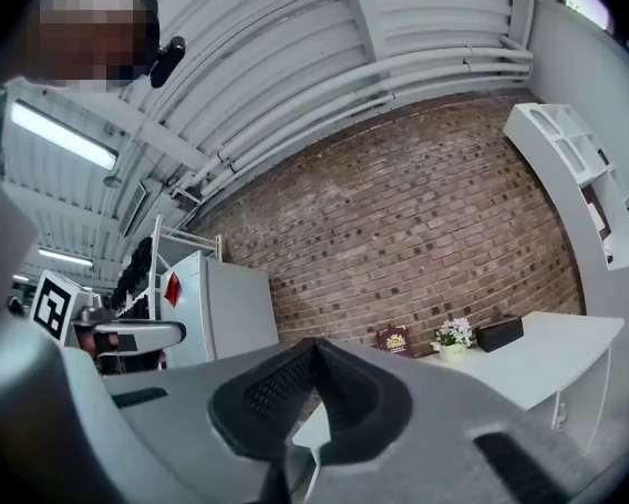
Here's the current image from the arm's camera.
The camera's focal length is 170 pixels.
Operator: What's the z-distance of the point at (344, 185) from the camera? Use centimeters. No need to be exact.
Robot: about 116cm
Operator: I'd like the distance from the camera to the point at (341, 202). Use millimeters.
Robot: about 1142mm
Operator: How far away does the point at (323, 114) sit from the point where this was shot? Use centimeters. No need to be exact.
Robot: about 109cm
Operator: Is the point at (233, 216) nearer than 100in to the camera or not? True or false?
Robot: true
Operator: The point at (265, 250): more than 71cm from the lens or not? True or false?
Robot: true
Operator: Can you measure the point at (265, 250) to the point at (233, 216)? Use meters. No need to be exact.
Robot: about 0.63m
